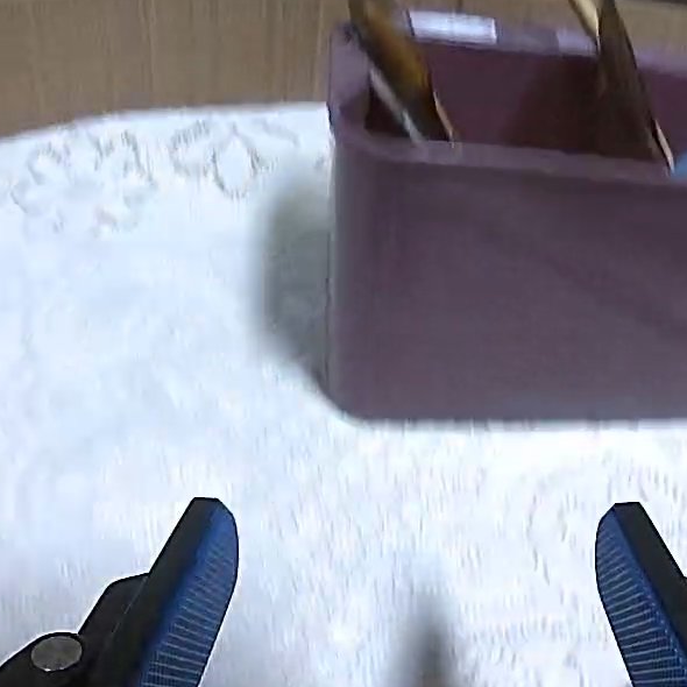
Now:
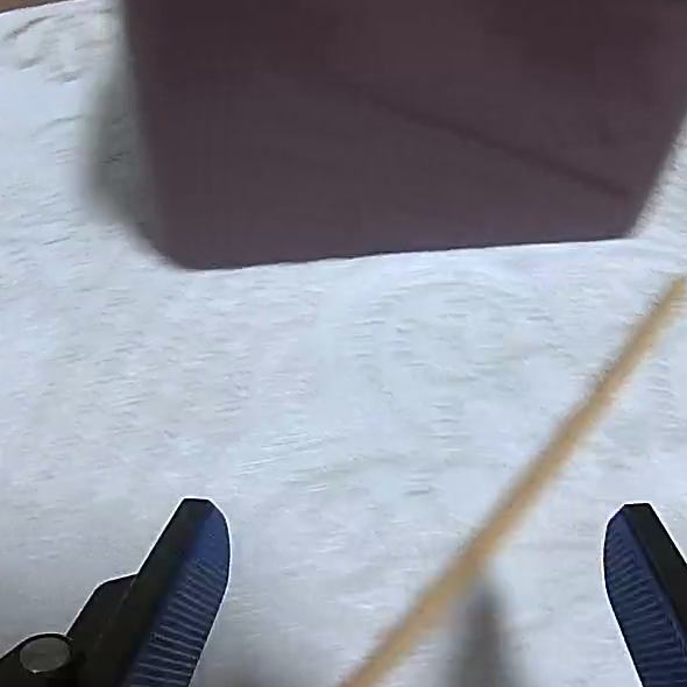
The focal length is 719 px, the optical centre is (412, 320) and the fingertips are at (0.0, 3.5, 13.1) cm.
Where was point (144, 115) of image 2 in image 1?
[342, 282]
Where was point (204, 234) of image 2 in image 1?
[380, 389]
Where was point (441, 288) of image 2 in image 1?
[596, 465]
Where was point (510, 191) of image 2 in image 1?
[662, 366]
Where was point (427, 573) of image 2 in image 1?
out of view
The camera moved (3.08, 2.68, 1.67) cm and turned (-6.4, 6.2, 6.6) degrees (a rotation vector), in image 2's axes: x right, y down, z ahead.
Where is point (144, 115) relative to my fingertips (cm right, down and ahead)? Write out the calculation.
Same point in image 1: (342, 282)
Lens distortion: too large to triangulate
Estimated depth ≈ 17.5 cm
Right of the camera ≈ -7.1 cm
Down from the camera ≈ -5.4 cm
From the fingertips = (right, down, depth) - fingertips = (-7.1, -5.4, 17.5) - (0.0, 3.5, 13.1) = (-7.1, -8.9, 4.4) cm
Between the fingers? no
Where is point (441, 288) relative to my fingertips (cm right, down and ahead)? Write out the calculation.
Same point in image 1: (596, 465)
Lens distortion: too large to triangulate
Estimated depth ≈ 22.7 cm
Right of the camera = (x - centre x) · depth / focal length = (441 - 412) · 22.7 / 719 = 0.9 cm
Down from the camera = (y - centre y) · depth / focal length = (288 - 320) · 22.7 / 719 = -1.0 cm
From the fingertips = (right, down, depth) - fingertips = (0.9, -1.0, 22.7) - (0.0, 3.5, 13.1) = (0.9, -4.5, 9.6) cm
Between the fingers? no
